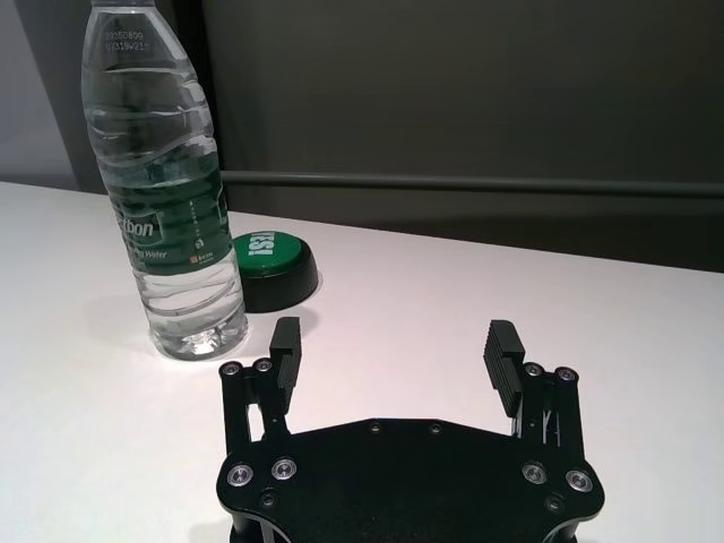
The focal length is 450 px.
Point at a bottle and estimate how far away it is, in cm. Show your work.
Pixel: (144, 101)
Edges: (106, 188), (217, 165)
Apparent size = √((217 − 106)² + (188 − 165)²) = 113 px
Real size ≈ 5.9 cm
Depth = focal length × real size ÷ apparent size = 450 × 5.9 ÷ 113 = 23.5 cm
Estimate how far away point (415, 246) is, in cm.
43.9
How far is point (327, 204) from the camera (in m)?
0.962
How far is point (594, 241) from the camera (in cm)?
90.8
